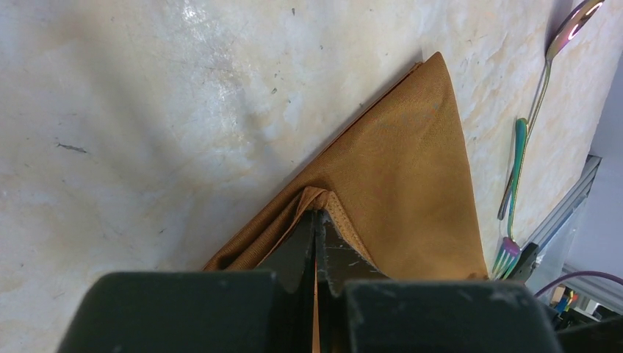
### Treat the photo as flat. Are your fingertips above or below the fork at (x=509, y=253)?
above

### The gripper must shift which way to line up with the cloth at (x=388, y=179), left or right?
right

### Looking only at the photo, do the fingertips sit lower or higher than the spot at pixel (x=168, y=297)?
higher

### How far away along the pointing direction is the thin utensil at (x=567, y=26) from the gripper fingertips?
15.9cm

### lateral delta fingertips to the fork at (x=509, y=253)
22.6cm to the right

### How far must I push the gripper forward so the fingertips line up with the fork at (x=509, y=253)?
8.9cm

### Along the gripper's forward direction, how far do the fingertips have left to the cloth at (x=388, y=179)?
3.3cm

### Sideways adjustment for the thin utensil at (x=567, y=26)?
18.9cm to the right

